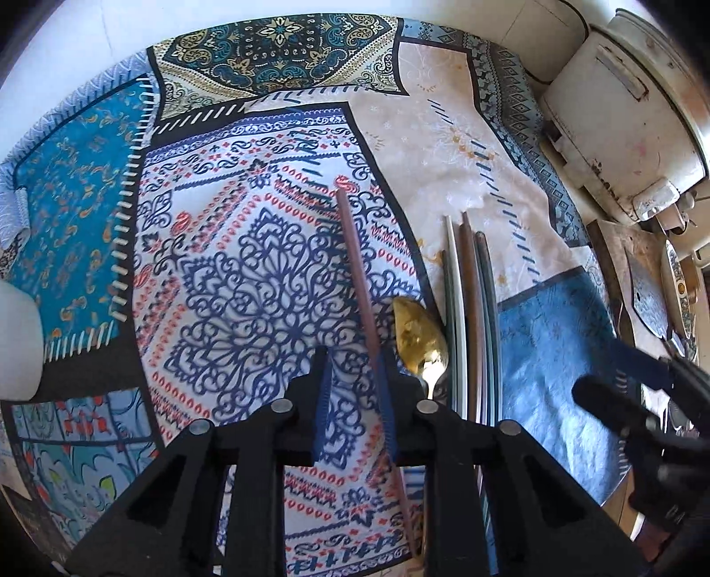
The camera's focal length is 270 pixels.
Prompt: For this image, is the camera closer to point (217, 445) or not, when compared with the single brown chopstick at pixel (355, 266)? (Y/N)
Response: Y

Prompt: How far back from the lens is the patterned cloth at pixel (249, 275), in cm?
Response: 14.0 centimeters

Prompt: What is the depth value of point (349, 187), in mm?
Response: 170 millimeters

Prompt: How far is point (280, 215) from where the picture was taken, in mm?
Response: 155 millimeters

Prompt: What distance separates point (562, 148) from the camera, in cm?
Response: 23.7 centimeters

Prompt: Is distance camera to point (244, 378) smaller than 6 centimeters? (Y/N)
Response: N

